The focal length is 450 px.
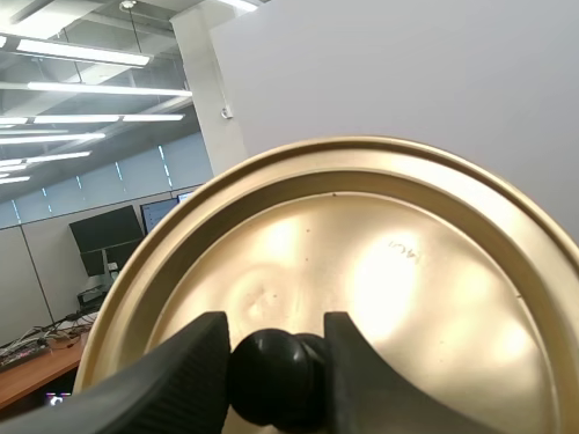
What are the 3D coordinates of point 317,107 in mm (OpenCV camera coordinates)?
(45, -171, 700)

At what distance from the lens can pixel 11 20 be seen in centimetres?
277.0

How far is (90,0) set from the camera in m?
2.657

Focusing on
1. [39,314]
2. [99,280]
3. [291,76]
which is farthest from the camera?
[99,280]

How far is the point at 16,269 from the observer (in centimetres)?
275.4

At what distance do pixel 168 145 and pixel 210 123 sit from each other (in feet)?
3.762

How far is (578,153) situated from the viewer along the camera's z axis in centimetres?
53.1

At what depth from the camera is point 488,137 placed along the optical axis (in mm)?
578

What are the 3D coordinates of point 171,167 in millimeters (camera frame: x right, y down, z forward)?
(-1167, -500, 4615)

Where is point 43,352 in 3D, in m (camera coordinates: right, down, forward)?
(-1.220, 0.675, 2.326)

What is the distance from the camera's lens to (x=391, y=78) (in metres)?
0.634

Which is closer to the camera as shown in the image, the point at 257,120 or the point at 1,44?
the point at 257,120

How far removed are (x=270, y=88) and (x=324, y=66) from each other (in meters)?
0.101

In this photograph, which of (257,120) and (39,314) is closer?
(257,120)

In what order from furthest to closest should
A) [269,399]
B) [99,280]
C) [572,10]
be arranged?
[99,280] > [572,10] > [269,399]

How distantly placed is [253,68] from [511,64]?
394 mm

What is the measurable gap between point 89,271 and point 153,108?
1942 mm

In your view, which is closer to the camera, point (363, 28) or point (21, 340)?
point (363, 28)

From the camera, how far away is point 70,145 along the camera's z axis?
4.653m

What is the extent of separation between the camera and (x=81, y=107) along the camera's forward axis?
4.486m

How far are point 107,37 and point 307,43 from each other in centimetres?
370.6

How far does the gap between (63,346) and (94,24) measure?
2.685 m

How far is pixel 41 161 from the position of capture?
4600mm
